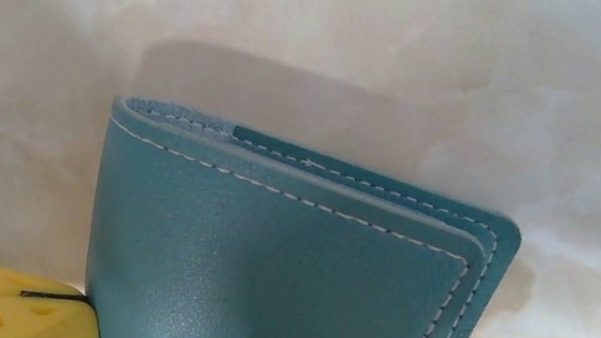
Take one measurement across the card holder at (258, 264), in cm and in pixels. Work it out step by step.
Real span: about 7.7 cm
Opposite edges: (87, 278), (467, 337)
Apparent span = sqrt((467 - 87)^2 + (337 - 278)^2) = 385 px
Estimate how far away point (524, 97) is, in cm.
8.5
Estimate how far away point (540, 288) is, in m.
0.10
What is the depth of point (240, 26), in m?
0.09
